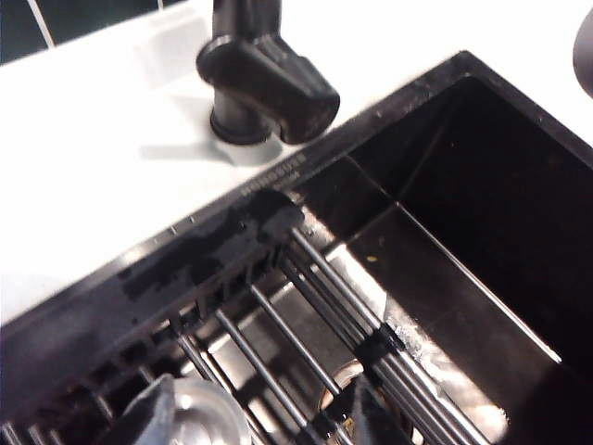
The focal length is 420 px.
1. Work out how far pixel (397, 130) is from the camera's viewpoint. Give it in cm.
37.0 centimetres.
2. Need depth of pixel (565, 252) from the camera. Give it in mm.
Roughly 416 millimetres from the viewpoint.
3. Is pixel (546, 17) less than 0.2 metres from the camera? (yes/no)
No
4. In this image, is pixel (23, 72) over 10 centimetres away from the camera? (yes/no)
Yes
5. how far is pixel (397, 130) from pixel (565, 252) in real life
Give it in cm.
Best guess: 21.2 centimetres.
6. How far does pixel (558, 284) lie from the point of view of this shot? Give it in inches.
About 17.4 inches.
